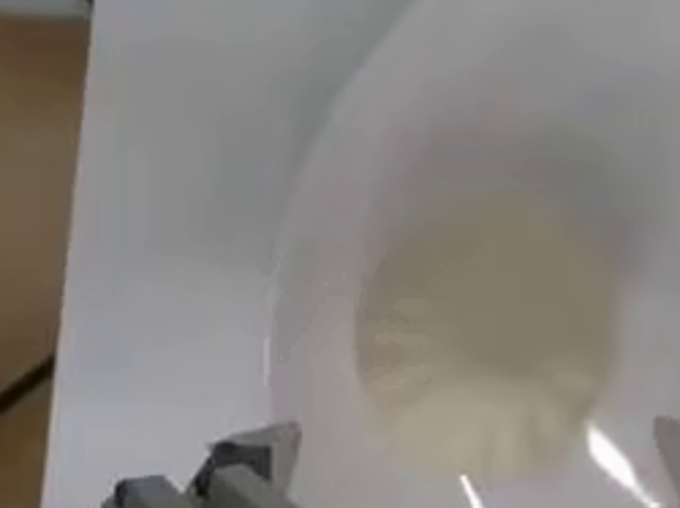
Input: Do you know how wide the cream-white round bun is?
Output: About 82 millimetres
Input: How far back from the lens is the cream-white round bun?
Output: About 280 millimetres
